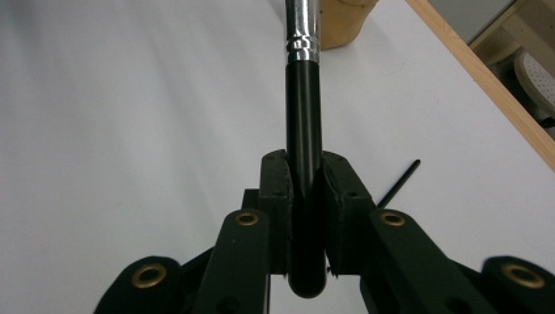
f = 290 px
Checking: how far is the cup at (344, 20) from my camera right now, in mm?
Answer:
280
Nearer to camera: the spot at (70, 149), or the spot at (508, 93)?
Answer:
spot at (70, 149)
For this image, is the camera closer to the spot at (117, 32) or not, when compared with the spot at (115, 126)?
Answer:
no
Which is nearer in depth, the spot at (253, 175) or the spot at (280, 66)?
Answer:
spot at (253, 175)
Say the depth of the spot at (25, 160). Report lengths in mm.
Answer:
181
